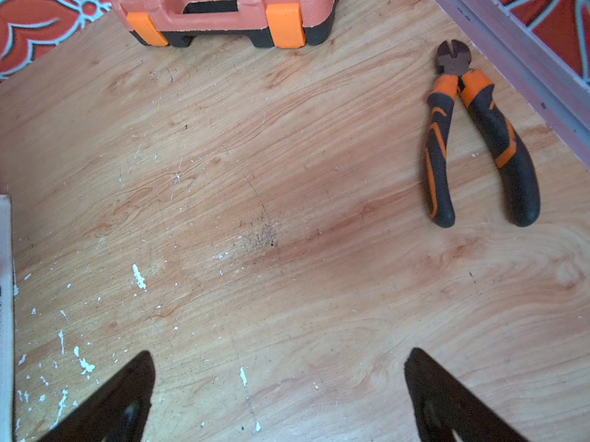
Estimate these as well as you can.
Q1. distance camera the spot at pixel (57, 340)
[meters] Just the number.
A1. 0.257

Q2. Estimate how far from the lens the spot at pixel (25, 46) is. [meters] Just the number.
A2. 0.427

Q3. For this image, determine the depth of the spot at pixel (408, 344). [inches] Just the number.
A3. 7.6

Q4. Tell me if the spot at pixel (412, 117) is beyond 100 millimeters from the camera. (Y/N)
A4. Y

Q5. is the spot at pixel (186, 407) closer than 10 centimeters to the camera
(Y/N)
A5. N

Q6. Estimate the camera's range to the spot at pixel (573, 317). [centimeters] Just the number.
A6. 17.8

